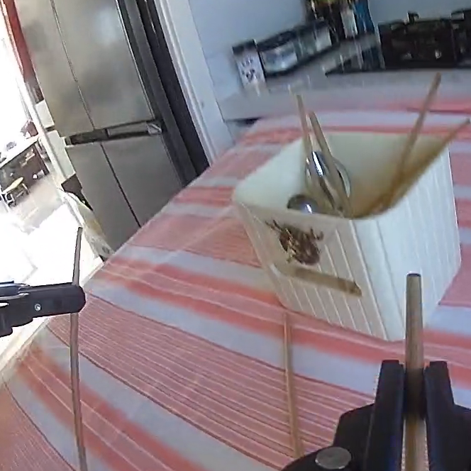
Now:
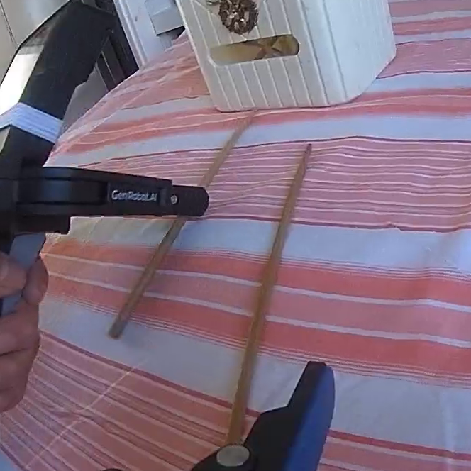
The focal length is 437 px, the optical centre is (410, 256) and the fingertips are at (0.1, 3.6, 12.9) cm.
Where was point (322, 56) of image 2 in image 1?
[384, 306]
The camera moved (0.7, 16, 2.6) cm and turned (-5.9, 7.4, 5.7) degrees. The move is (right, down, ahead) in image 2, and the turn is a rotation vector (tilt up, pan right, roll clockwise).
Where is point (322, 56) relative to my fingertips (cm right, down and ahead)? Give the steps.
In image 1: (384, 306)
Lens distortion: too large to triangulate
Estimated depth ≈ 30.2 cm
Right of the camera ≈ -6.7 cm
Down from the camera ≈ -15.2 cm
Offset = (right, down, depth) − fingertips = (-6.7, -15.2, 30.2) − (0.1, 3.6, 12.9) = (-6.8, -18.8, 17.3) cm
Between the fingers? no
